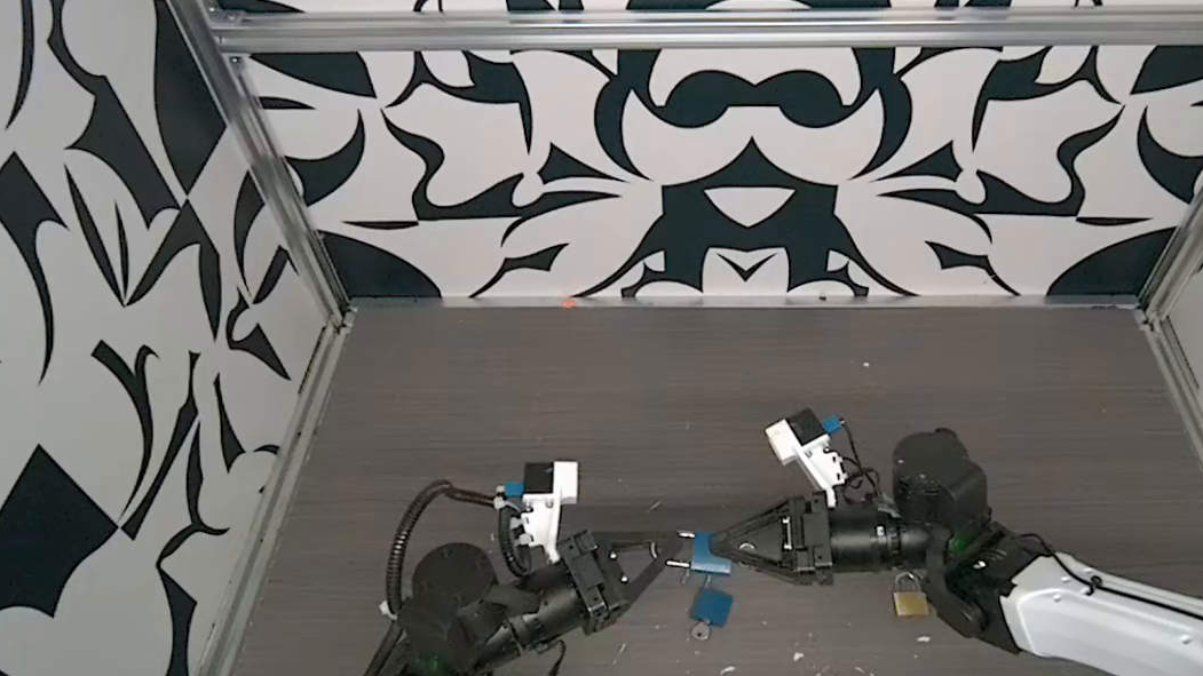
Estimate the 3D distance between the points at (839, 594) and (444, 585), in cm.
48.5
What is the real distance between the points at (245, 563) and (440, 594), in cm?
56.8
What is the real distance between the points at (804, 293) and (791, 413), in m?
0.54
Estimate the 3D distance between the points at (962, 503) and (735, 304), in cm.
67.9
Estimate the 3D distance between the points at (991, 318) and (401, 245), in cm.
84.6
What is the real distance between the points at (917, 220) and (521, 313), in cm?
57.0
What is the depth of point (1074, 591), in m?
0.59
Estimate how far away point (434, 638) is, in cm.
59.5
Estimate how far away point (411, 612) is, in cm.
59.9
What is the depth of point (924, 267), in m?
1.25
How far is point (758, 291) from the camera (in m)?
1.27
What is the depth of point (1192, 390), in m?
1.22
